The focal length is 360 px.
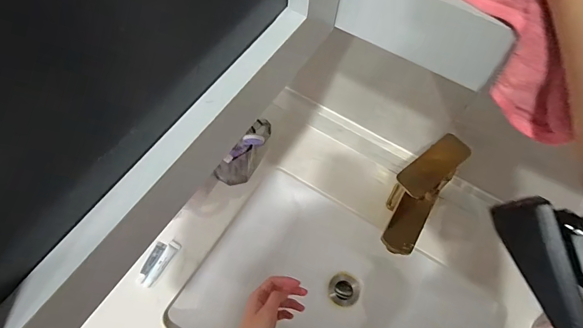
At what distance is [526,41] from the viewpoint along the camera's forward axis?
0.226 metres

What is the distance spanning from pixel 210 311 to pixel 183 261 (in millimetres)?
120

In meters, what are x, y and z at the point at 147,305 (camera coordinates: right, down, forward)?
(-0.208, 0.204, 0.520)

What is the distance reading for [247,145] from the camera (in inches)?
20.70

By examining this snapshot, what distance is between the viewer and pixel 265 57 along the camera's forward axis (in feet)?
0.749

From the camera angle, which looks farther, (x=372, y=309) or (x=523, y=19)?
(x=372, y=309)

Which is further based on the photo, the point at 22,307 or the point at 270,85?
the point at 270,85

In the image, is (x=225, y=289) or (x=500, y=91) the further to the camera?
(x=225, y=289)

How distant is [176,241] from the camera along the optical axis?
56.4 cm

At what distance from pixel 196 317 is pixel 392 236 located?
34.8 centimetres

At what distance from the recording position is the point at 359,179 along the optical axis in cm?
63.8

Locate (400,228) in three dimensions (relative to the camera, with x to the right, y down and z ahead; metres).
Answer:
(0.140, 0.082, 0.472)

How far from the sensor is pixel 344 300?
2.300ft

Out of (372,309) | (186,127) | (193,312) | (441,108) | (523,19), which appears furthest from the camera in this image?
(372,309)

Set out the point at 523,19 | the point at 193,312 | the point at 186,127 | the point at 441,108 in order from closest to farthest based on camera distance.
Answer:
the point at 186,127
the point at 523,19
the point at 441,108
the point at 193,312

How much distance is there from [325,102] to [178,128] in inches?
17.47

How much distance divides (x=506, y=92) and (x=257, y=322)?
1.223 ft

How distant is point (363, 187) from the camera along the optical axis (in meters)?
0.637

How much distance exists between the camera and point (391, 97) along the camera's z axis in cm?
53.5

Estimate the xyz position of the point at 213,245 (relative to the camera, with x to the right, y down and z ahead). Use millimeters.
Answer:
(-125, 130, 579)

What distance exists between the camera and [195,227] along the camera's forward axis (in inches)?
22.75

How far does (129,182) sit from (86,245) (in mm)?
36

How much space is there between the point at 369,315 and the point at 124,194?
60.9 centimetres
